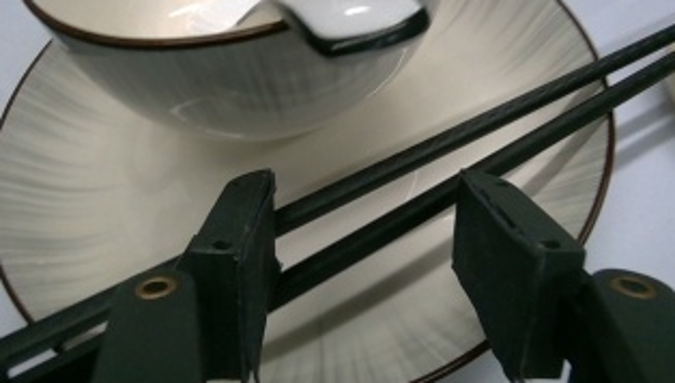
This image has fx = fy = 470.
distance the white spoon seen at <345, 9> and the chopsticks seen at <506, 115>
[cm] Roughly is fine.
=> 7 centimetres.
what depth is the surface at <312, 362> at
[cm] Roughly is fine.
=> 11 centimetres.
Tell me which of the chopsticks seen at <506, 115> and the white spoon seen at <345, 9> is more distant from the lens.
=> The chopsticks.
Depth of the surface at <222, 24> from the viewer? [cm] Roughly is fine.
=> 16 centimetres.
